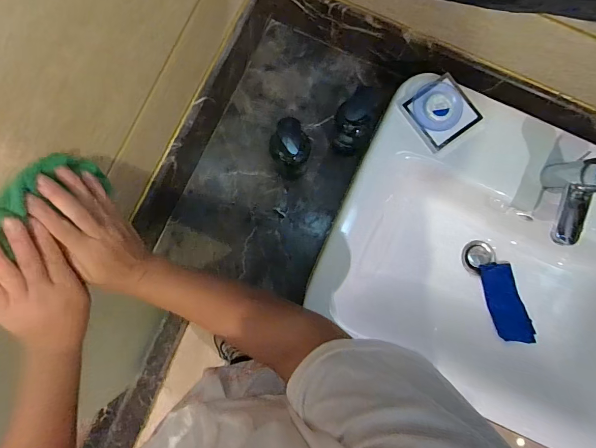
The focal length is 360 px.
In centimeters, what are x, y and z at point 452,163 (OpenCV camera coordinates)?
(24.7, -9.7, 57.4)

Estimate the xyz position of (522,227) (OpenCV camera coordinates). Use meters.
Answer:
(0.393, 0.007, 0.629)

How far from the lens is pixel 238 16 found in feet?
1.830

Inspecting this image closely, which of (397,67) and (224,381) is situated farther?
(397,67)

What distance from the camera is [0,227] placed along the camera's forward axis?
0.998ft

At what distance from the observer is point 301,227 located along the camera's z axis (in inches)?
25.39

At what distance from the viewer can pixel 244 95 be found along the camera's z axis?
2.168 ft

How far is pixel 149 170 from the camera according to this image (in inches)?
20.24

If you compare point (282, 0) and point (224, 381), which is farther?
point (282, 0)

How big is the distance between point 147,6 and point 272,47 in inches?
13.38

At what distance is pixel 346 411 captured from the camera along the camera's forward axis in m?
0.267

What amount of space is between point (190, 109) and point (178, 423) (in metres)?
0.422

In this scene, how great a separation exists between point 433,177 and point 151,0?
1.506 ft

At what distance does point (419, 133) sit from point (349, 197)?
14.4cm

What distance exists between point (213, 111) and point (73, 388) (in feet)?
1.485

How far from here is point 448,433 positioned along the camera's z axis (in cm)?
22.1

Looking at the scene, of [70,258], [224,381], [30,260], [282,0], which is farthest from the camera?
[282,0]

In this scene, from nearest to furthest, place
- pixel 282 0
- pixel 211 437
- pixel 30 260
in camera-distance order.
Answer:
pixel 211 437 → pixel 30 260 → pixel 282 0

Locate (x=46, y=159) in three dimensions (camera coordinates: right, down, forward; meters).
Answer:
(-0.229, -0.059, 0.328)

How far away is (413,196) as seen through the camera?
598 millimetres

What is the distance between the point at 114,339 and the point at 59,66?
1.179 metres

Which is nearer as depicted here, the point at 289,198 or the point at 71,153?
the point at 71,153

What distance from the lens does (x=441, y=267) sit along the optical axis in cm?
68.5
